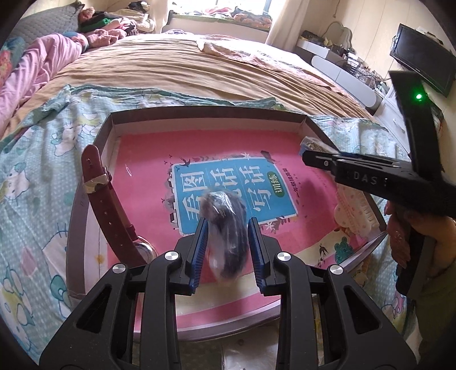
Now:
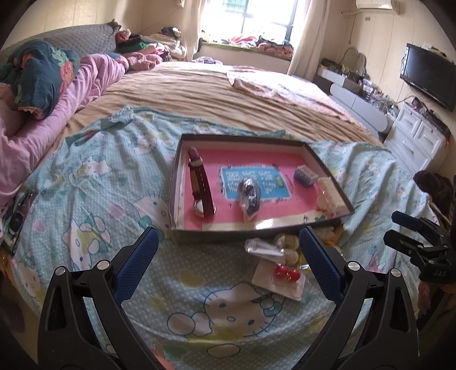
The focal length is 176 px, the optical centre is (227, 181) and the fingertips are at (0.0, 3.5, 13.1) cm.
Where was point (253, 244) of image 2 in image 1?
out of view
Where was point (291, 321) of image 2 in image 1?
out of view
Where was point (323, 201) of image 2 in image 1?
[344, 214]
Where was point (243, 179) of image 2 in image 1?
[211, 192]
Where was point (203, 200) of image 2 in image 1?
[118, 250]
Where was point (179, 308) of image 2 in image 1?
out of view
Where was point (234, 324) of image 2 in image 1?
out of view
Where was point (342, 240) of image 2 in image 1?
[369, 274]
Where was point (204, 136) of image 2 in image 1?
[147, 111]
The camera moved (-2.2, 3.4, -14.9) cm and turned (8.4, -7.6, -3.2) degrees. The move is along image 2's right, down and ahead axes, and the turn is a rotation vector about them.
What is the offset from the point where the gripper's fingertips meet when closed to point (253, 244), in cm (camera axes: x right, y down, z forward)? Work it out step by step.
In image 1: out of view, so can't triangulate
Estimated depth ≈ 16.9 cm
Right of the camera ≈ 2.6 cm
Down from the camera ≈ 6.3 cm
Offset = (right, down, depth) - fingertips = (2.6, 6.3, 16.9) - (0.0, 3.5, 13.1) = (2.6, 2.8, 3.8) cm
Between the fingers? no
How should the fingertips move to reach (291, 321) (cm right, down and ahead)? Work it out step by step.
In image 1: out of view, so can't triangulate
Estimated depth ≈ 15.0 cm
Right of the camera ≈ 7.7 cm
Down from the camera ≈ 16.8 cm
Offset = (right, down, depth) - fingertips = (7.7, 16.8, 15.0) - (0.0, 3.5, 13.1) = (7.7, 13.3, 1.9) cm
Between the fingers? no
